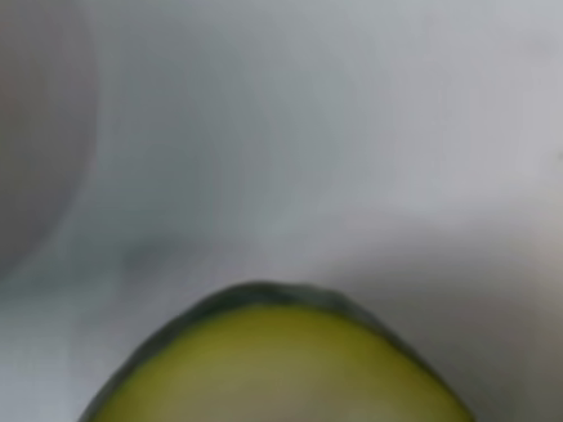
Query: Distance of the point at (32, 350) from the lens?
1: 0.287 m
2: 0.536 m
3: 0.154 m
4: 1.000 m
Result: 3
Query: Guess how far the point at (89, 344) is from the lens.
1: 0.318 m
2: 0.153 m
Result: 2
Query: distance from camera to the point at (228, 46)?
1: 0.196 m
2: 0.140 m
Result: 2
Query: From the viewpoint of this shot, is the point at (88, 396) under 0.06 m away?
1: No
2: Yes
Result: 1
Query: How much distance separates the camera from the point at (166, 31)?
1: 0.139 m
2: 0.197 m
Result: 1
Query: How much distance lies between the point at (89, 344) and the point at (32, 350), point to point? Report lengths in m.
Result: 0.012 m
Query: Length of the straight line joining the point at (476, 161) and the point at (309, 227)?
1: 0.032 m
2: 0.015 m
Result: 1
